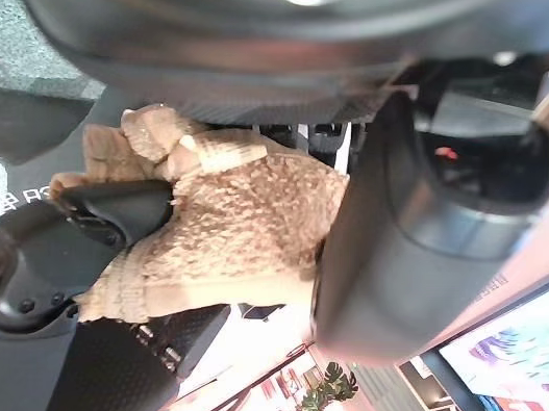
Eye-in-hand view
Prompt: Range to point (x=379, y=130)? In inches, please.
Response: About 2.6 inches

Prompt: What is the distance between point (x=124, y=208) and point (x=439, y=65), measured point to point? In inches, please.
Response: About 4.5 inches

Prompt: distance point (x=379, y=130) and point (x=392, y=308)
In inches, please.
Response: About 1.8 inches

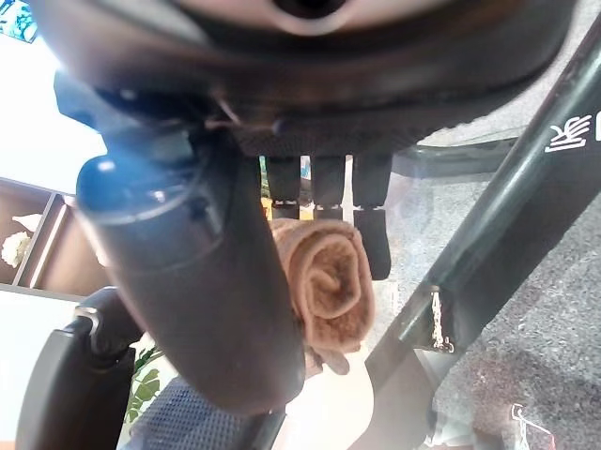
Prompt: Range to point (x=366, y=209)? In inches, please.
Response: About 5.3 inches

Prompt: What is the distance between point (x=433, y=110) and point (x=103, y=249), measured point to point? In inches, please.
Response: About 2.6 inches

Prompt: distance point (x=532, y=28) and point (x=260, y=256)
In inches, please.
Response: About 2.4 inches

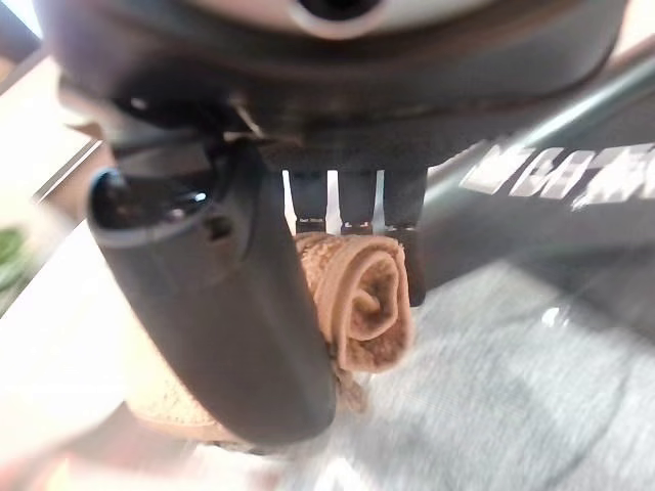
Prompt: Range to point (x=213, y=349)? In inches, please.
Response: About 2.3 inches

Prompt: What is the distance between point (x=165, y=420) and point (x=623, y=237), measured point to point? In inches, please.
Response: About 8.0 inches

Prompt: distance point (x=260, y=395) and point (x=224, y=398)
In inches, please.
Response: About 0.3 inches

